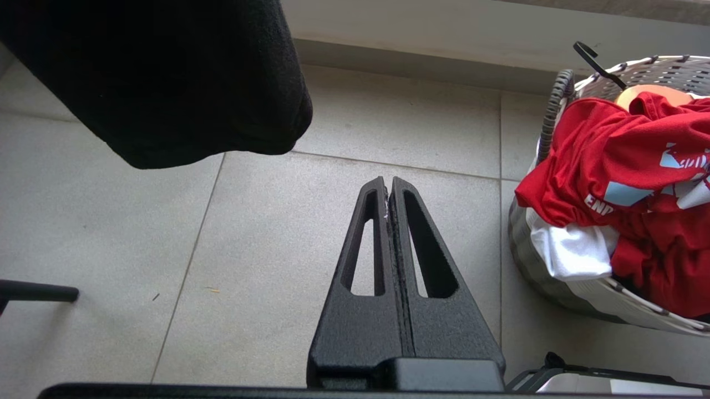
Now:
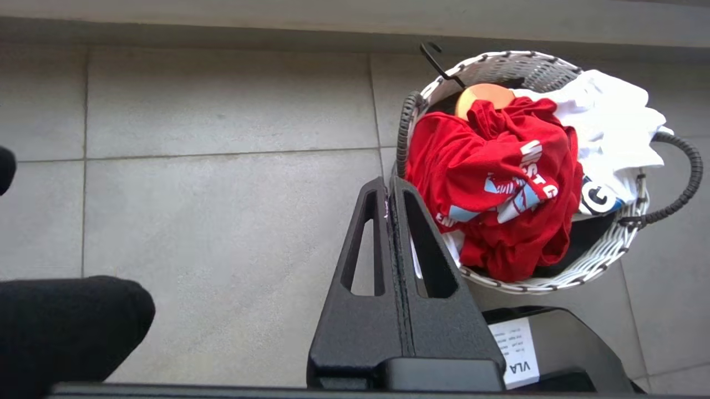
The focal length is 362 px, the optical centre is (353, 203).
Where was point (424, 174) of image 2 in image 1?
[571, 156]
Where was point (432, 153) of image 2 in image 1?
[584, 135]
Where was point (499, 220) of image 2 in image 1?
[680, 206]
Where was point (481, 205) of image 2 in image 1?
[656, 181]
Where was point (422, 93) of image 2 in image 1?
[574, 85]
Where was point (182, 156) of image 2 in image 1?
[307, 153]
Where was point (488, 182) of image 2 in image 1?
[666, 155]
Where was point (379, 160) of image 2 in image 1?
[498, 192]
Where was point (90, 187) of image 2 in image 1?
[225, 165]
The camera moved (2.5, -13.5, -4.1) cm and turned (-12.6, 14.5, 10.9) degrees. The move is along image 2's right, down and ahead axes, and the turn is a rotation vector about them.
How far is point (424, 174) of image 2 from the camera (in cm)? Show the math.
In image 1: (571, 156)
Lens distortion: small
Without the rotation = (571, 156) rotated by (12.6, -14.5, -10.9) degrees = (451, 50)
Disparity in y = 50 - 174 = -124 px
Pixels from centre = 50 - 203 = -153 px
Depth = (focal length * move down - pixels from centre * move ahead) / disparity = (362 * (-13.5) - (-153) * (-4.1)) / (-124) = (-4887 - 627.3) / (-124) = -5514.3 / (-124) = 44.5 cm
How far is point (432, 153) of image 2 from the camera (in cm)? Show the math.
In image 1: (584, 135)
Lens distortion: small
Without the rotation = (584, 135) rotated by (12.6, -14.5, -10.9) degrees = (460, 27)
Disparity in y = 27 - 153 = -126 px
Pixels from centre = 27 - 203 = -176 px
Depth = (focal length * move down - pixels from centre * move ahead) / disparity = (362 * (-13.5) - (-176) * (-4.1)) / (-126) = (-4887 - 721.6) / (-126) = -5608.6 / (-126) = 44.5 cm
